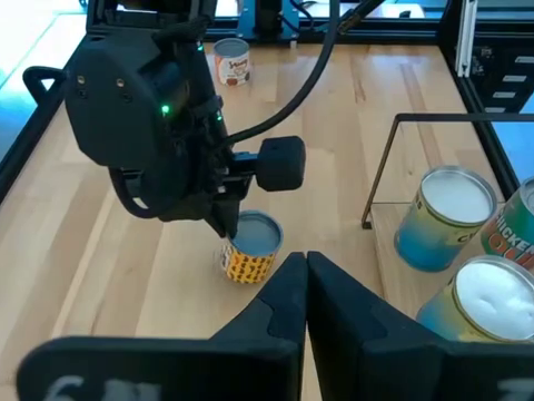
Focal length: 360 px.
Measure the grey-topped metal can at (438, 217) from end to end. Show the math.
Real span ≈ 11.3 cm
Opposite edges: (404, 258), (477, 174)
Span in pixels = √((477 - 404)² + (258 - 174)²) = 111 px
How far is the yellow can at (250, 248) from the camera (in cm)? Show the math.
Real span ≈ 8.5 cm
Opposite edges: (235, 281), (267, 216)
Span in pixels = √((267 - 235)² + (281 - 216)²) = 72 px
Distance from the camera = focal length × real span / span in pixels = 360 × 8.5 / 72 = 42.5 cm
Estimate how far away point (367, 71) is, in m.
0.69
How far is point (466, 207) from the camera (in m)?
0.33
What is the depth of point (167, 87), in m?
0.23
